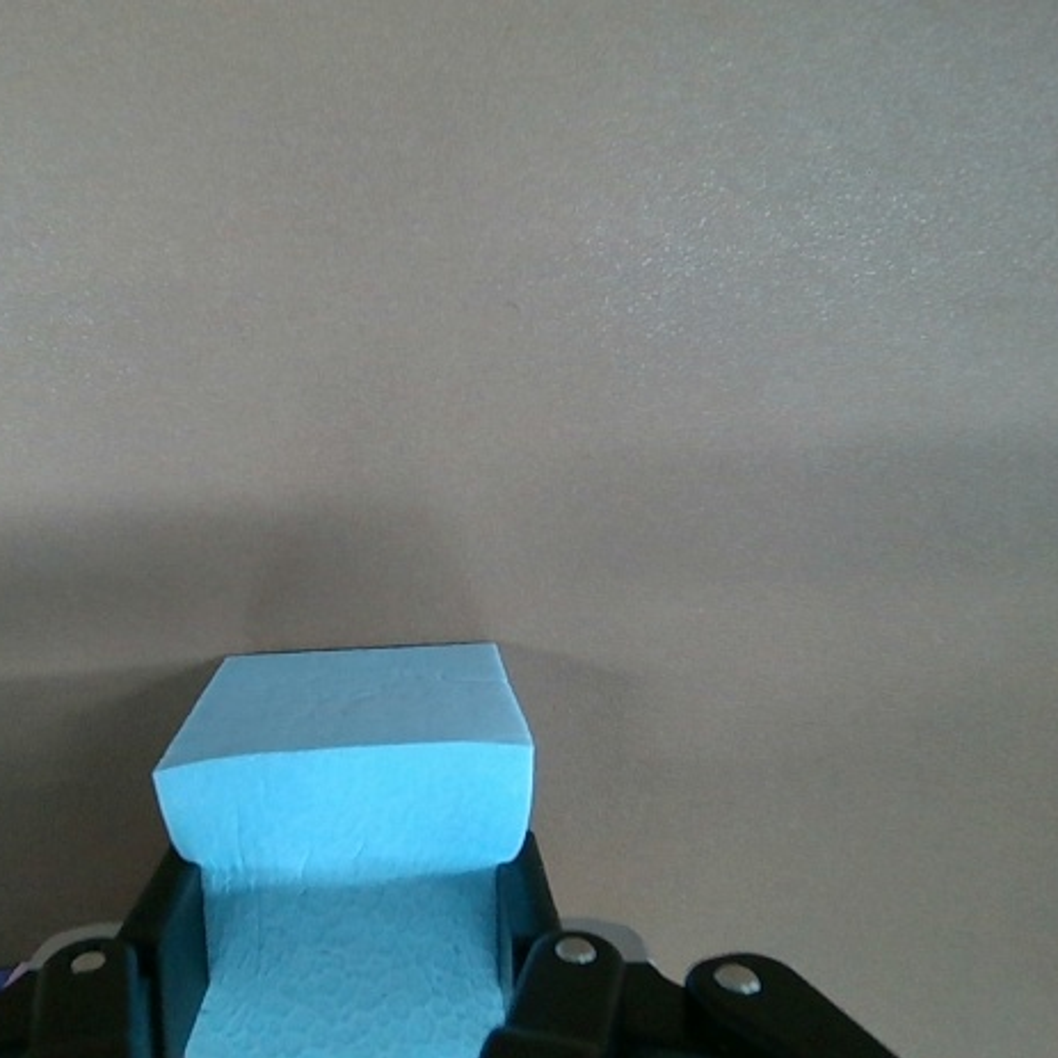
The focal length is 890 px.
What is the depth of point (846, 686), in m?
0.201
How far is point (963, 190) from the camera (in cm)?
18.2
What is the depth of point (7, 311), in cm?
18.6
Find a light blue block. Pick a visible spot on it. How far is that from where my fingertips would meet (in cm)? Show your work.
Where the fingertips would meet: pixel (353, 873), depth ≈ 16.4 cm
Light blue block: pixel (348, 789), depth ≈ 13.5 cm
Ahead = object depth − fingertip depth = 13.5 − 16.4 = -2.9 cm
Right of the fingertips ≈ 0.1 cm
Down from the fingertips ≈ -2.3 cm
Distance = √(ahead² + right² + down²) = √((-2.9)² + 0.1² + (-2.3)²) = 3.7 cm
